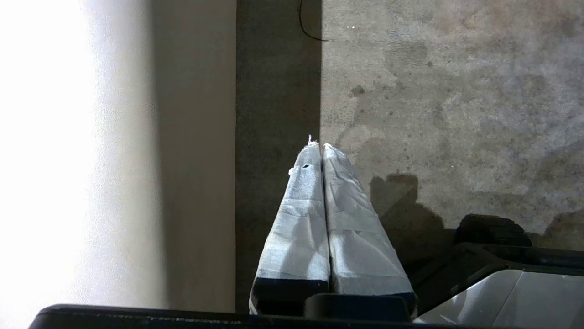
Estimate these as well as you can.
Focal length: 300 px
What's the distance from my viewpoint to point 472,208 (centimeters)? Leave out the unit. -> 57.2
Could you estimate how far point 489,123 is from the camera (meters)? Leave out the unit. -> 0.549
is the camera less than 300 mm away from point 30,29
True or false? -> True
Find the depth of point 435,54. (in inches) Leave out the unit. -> 21.1
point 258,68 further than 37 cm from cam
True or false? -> True
